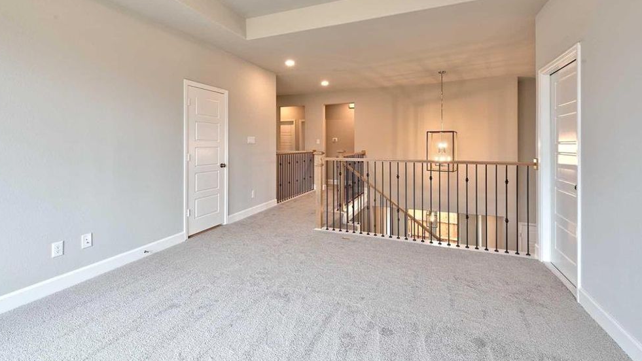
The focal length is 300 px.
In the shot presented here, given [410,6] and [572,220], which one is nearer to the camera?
[572,220]

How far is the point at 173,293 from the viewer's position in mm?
2479

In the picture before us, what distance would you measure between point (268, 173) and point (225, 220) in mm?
1439

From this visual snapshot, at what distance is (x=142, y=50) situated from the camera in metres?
3.22

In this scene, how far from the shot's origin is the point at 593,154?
2.14 m

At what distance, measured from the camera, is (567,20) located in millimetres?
2534

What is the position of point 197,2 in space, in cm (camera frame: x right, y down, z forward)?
(-130, -188, 318)

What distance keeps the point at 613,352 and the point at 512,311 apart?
1.74ft

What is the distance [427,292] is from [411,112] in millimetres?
5401

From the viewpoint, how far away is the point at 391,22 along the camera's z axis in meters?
3.51

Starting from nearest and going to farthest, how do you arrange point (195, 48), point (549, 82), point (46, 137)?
point (46, 137)
point (549, 82)
point (195, 48)

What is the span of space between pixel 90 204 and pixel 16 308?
0.92m

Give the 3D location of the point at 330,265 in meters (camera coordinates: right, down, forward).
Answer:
(0.09, 0.86, 3.10)

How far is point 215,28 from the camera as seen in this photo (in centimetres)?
361

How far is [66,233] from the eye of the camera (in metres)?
2.62

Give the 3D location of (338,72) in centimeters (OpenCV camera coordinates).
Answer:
(32, -207, 581)

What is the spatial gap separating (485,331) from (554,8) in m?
2.89

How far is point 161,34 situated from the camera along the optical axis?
135 inches

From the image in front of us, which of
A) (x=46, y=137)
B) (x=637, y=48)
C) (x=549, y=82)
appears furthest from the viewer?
(x=549, y=82)

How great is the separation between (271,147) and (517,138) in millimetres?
5217

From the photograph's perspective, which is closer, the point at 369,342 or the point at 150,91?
the point at 369,342

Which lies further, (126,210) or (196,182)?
(196,182)

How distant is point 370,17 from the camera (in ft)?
11.1
